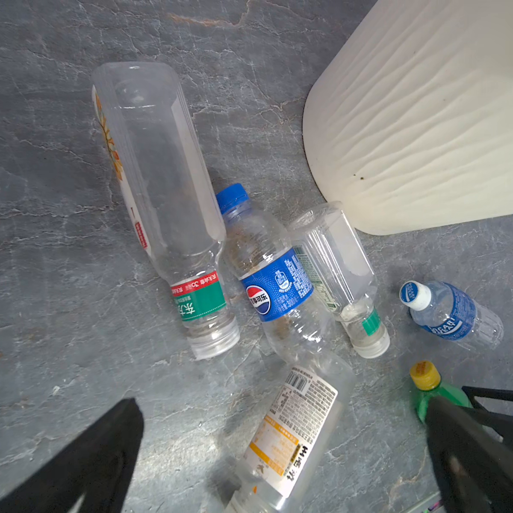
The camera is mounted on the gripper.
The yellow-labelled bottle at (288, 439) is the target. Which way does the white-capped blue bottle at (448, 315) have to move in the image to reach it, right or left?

left

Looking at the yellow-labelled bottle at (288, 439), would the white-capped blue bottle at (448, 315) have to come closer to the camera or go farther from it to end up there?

closer

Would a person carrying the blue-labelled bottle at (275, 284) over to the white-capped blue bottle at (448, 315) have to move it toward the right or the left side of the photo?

right

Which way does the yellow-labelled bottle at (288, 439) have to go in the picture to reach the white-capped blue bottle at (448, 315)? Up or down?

up

